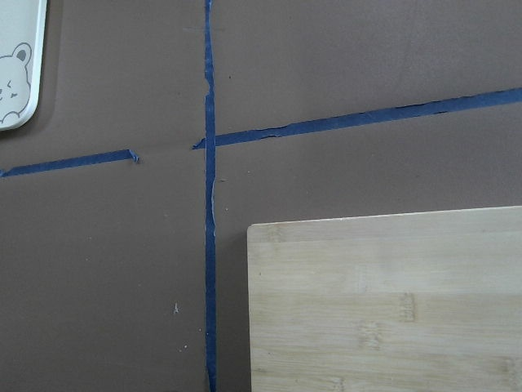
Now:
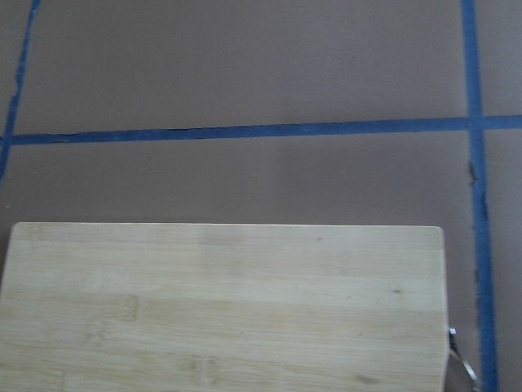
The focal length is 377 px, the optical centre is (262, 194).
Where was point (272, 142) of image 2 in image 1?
out of view
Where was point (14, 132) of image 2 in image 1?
[216, 132]
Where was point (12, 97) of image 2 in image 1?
[206, 97]
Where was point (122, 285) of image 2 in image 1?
[391, 283]
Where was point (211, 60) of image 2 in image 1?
[437, 22]
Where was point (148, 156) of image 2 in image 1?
[380, 139]
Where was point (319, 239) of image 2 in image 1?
out of view
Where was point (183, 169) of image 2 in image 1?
[428, 148]
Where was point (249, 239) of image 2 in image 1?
out of view
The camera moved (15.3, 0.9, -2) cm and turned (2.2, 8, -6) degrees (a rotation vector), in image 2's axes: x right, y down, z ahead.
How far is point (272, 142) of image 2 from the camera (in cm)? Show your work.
Match in image 1: out of view, so can't triangulate
Estimated depth ≈ 30.9 cm
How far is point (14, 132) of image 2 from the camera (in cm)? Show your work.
Match in image 1: (216, 132)
Lens distortion: small
Corrected for the turn = (216, 132) rotated by (-2.2, -8, 6) degrees = (168, 138)
Parallax in x = 168 − 14 = 154 px
Pixels from centre = 168 − 262 = -94 px
Depth = (focal length × move right − pixels from centre × move ahead) / parallax = (377 × 15.3 − (-94) × (-2)) / 154 = (5768.1 − 188) / 154 = 5580.1 / 154 = 36.2 cm
